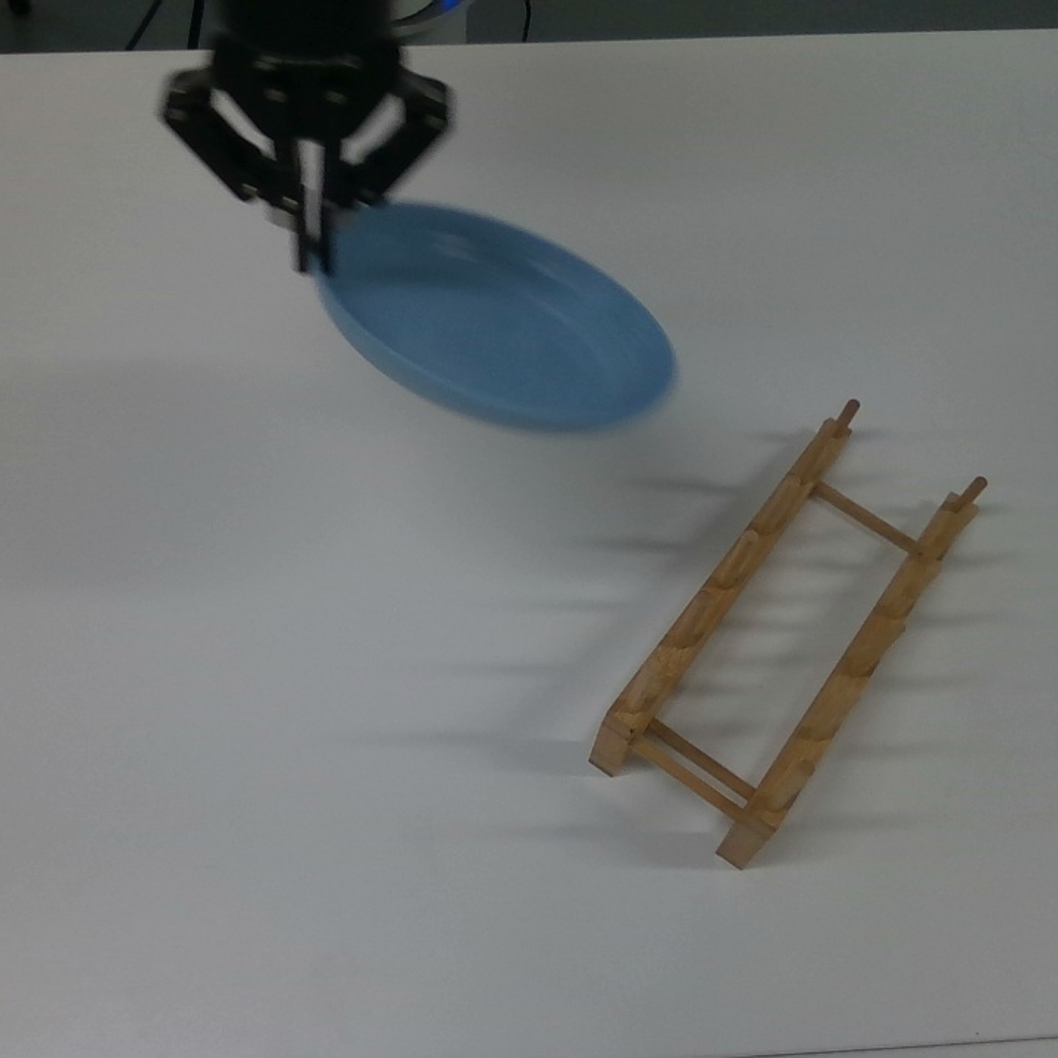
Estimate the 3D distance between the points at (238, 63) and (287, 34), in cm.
4.5
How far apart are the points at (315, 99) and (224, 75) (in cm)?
3.9
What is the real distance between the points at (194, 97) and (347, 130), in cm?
6.7
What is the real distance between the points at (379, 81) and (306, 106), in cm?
3.4
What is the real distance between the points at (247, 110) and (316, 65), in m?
0.038
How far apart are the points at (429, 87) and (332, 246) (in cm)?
9.1
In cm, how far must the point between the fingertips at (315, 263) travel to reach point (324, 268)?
1.4
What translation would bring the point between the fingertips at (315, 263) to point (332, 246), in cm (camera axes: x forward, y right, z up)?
-1.7, 1.1, 0.5
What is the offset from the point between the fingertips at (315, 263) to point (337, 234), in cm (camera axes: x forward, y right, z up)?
-2.0, 1.3, 1.0
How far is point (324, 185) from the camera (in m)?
0.593
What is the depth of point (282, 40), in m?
0.515
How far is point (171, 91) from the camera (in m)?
0.562
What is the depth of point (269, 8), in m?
0.506
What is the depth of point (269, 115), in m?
0.559
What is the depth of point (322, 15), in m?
0.509
